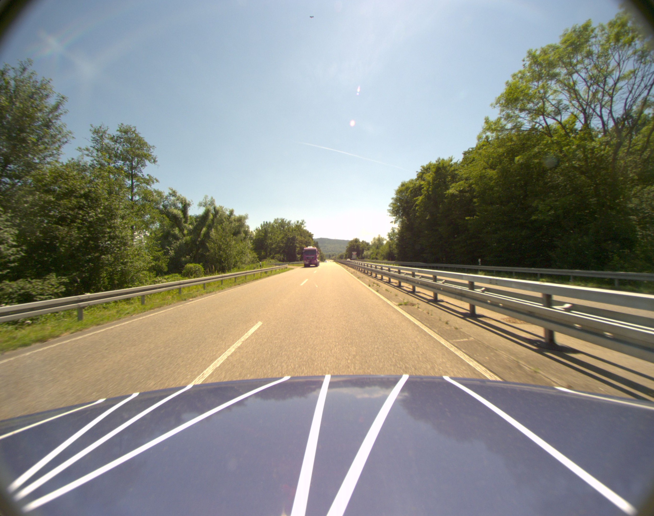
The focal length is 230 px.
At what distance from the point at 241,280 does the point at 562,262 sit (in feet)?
77.0

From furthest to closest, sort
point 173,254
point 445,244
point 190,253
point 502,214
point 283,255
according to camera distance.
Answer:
1. point 283,255
2. point 190,253
3. point 173,254
4. point 445,244
5. point 502,214

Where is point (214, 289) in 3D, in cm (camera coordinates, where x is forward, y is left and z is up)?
(1318, 654, -168)

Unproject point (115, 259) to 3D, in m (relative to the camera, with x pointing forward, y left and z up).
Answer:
(9.61, 8.91, 0.04)

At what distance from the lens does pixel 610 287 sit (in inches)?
490

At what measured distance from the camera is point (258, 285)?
1499 cm

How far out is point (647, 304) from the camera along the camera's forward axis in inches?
296

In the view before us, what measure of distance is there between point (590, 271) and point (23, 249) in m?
27.3

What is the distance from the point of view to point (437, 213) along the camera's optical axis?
98.8ft

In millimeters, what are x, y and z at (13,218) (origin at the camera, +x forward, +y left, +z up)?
(7133, 9786, 1304)

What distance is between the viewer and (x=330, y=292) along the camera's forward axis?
11246 mm

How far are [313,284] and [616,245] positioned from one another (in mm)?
23487

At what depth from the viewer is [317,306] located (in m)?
7.87

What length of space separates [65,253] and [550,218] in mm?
25890

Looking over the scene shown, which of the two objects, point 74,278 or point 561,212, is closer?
point 74,278

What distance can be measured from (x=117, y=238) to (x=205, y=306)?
18.6ft

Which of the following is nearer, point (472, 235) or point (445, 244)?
point (472, 235)

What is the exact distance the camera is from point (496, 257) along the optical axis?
2242 centimetres

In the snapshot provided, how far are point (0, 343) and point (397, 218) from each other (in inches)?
1953

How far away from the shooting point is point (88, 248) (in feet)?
30.4

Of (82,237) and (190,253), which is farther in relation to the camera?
(190,253)

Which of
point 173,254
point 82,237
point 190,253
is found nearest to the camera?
point 82,237

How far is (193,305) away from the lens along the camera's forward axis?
898 centimetres
